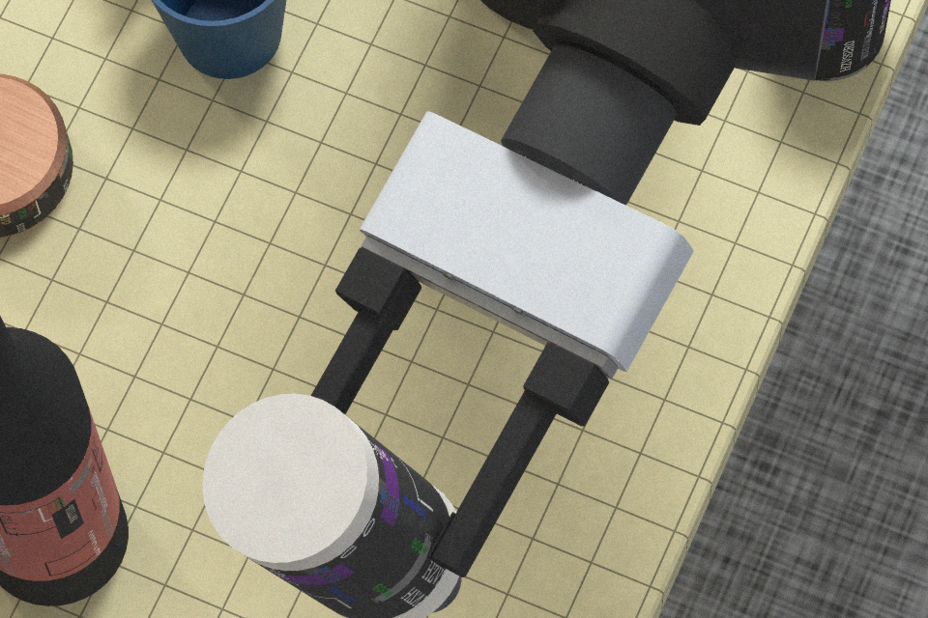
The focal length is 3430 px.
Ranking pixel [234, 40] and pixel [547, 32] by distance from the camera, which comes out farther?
Pixel [234, 40].
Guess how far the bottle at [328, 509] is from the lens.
1.31 meters.
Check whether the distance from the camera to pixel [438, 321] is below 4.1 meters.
Yes.
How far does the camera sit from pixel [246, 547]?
1.32 meters.
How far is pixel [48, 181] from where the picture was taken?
1.81 meters.
